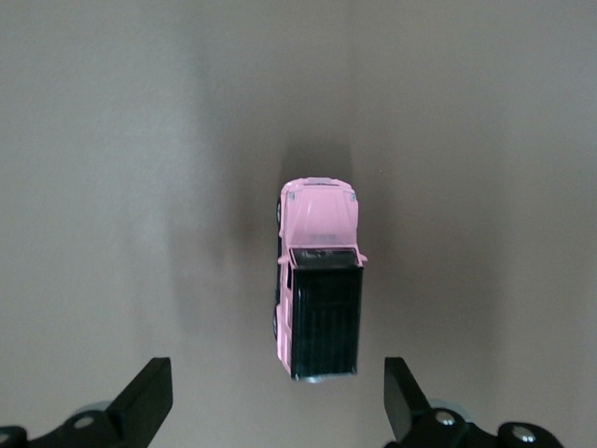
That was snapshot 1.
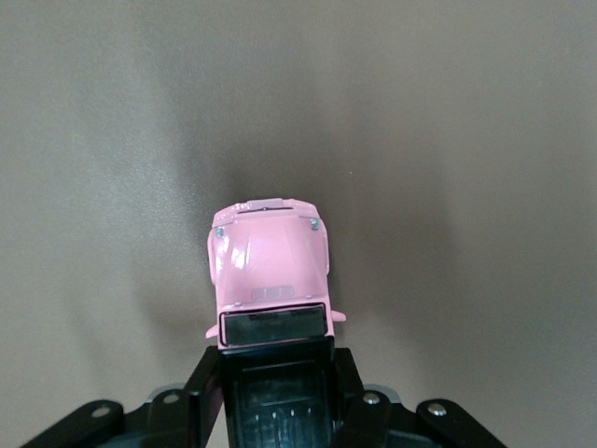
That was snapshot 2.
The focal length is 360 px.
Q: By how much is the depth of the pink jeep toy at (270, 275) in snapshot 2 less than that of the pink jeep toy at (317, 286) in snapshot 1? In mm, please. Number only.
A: 68
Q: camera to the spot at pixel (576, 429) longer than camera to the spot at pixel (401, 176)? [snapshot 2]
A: yes
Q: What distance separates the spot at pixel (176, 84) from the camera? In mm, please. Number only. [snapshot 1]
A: 224
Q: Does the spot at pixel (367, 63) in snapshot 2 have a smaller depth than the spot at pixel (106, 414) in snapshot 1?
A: no
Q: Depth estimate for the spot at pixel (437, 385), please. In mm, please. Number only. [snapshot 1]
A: 296
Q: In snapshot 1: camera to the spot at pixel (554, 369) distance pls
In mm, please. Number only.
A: 317
